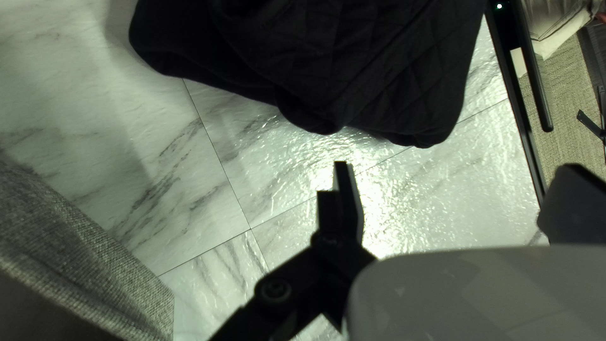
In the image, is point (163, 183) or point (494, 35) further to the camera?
point (494, 35)

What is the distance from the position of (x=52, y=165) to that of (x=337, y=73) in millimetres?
192

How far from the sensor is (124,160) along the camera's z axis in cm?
23.7

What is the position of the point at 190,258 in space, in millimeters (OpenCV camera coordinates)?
(-86, 60, 254)

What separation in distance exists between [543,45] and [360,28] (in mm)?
975

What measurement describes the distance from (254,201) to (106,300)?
0.456 feet

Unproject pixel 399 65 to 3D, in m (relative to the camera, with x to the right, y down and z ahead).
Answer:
(0.060, -0.072, 0.216)

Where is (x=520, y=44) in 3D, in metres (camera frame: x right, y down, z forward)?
(0.230, -0.143, 0.361)

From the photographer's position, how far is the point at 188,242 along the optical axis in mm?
254

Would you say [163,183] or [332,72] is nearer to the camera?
[332,72]

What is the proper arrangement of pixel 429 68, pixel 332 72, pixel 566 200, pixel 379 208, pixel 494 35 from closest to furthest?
pixel 566 200 < pixel 332 72 < pixel 429 68 < pixel 379 208 < pixel 494 35

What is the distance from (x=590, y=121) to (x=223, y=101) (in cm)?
240.8

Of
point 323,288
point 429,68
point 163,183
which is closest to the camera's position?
point 323,288

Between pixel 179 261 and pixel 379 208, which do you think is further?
pixel 379 208

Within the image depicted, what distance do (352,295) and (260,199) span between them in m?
0.20

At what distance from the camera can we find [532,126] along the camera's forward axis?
38.3 cm

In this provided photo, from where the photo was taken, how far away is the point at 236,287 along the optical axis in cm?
26.8

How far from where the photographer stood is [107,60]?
0.758ft

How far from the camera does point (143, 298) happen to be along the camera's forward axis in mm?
222

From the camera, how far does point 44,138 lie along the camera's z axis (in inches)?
8.63

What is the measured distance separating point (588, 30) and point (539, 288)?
2.52 metres

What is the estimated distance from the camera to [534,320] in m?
0.06

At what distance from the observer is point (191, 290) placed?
10.03 inches
